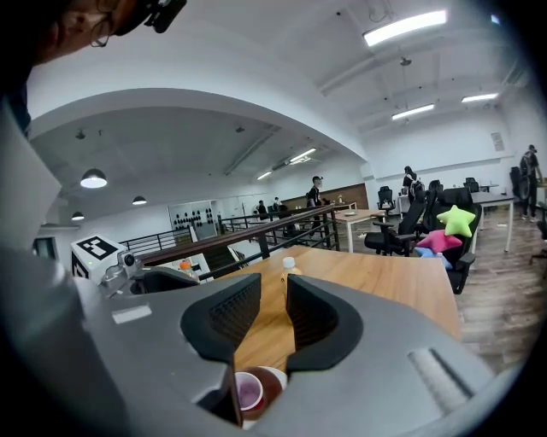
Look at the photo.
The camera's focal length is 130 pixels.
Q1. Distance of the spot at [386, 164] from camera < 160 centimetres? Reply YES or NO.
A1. NO.

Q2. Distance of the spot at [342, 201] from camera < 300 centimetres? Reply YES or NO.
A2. NO.

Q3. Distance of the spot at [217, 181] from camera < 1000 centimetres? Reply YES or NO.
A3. YES.

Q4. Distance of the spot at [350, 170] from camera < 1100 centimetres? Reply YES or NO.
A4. YES.

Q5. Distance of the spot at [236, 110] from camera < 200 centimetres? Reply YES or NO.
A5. YES.

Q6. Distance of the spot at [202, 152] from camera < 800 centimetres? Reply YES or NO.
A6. YES.

